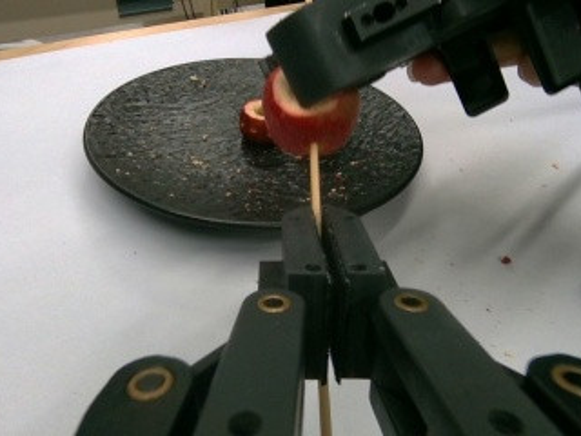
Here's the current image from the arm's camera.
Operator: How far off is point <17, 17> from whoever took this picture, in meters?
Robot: 1.225 m
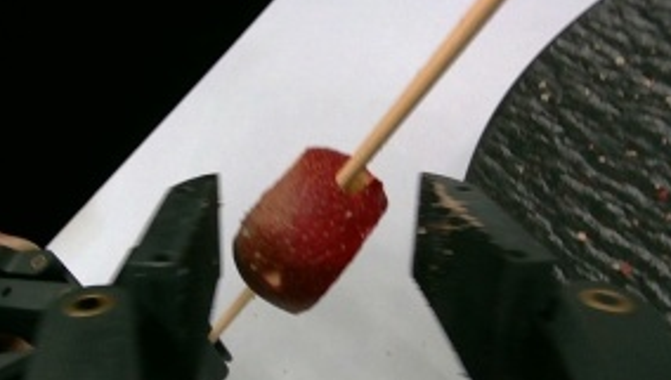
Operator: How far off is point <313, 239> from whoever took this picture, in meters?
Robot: 0.095 m
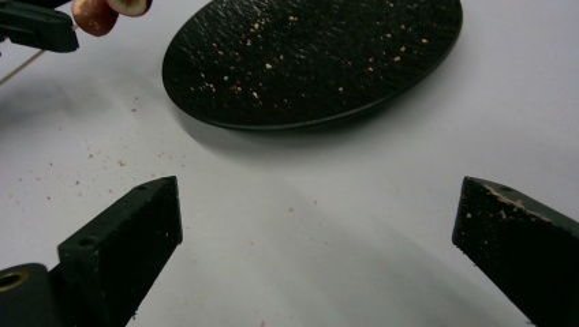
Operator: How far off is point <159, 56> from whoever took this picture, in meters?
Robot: 0.271 m
